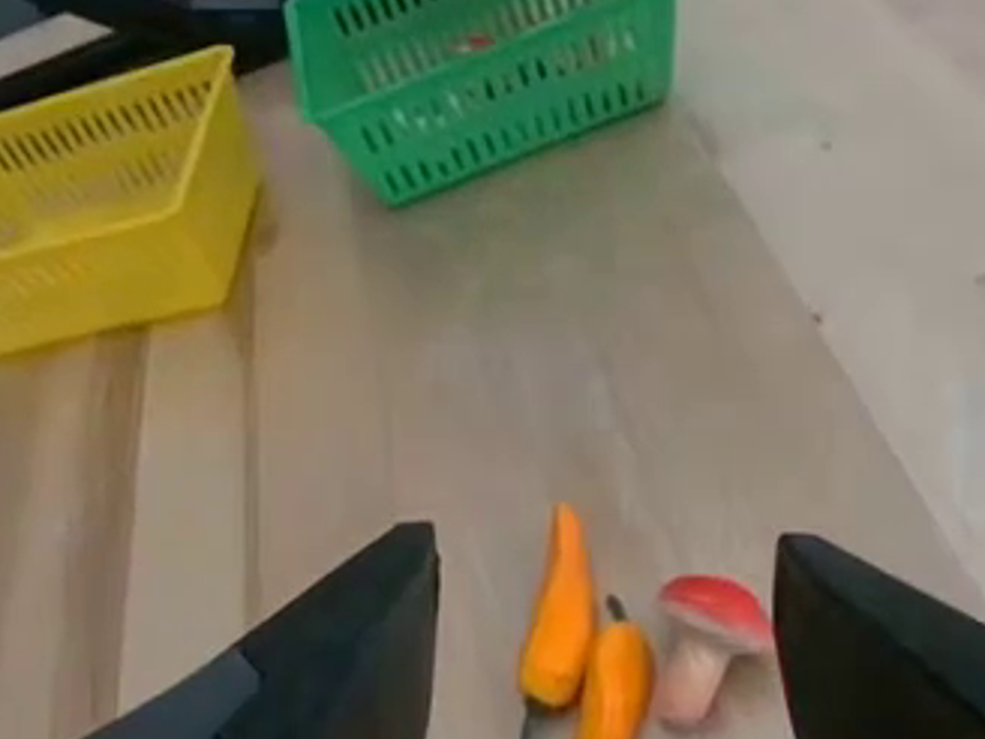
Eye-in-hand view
Euclidean distance to the red-capped mushroom from fingertips = 4.9 inches
